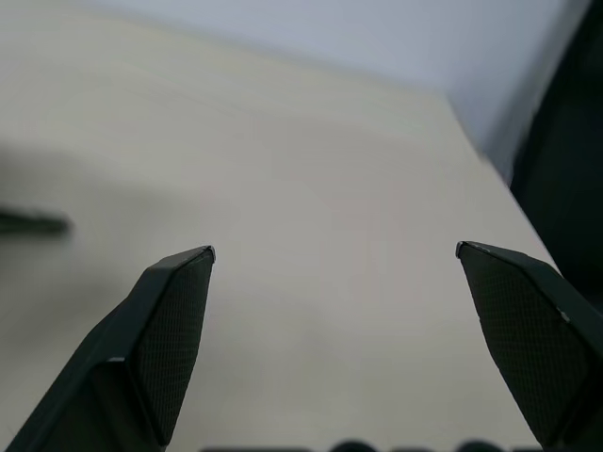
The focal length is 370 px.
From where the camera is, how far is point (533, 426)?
7.1 centimetres

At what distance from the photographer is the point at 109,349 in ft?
0.192

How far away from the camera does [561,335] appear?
6.4 cm

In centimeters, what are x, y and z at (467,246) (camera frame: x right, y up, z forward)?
(4.6, -0.6, 10.0)

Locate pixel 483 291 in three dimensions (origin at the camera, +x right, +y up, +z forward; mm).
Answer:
(46, -16, 91)

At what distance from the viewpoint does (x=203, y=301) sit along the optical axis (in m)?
0.096

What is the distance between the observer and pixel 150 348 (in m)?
0.065

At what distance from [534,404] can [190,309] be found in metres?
0.073

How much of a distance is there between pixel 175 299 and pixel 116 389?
0.020 m

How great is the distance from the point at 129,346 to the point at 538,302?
2.88 inches

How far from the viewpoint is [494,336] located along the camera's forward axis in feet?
0.282

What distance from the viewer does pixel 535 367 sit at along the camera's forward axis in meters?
0.071

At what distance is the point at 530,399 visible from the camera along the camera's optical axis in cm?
7.2

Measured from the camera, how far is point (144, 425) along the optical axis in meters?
0.066

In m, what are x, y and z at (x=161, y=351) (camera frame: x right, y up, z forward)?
(-0.025, -0.023, 0.069)

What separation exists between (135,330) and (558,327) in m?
0.073
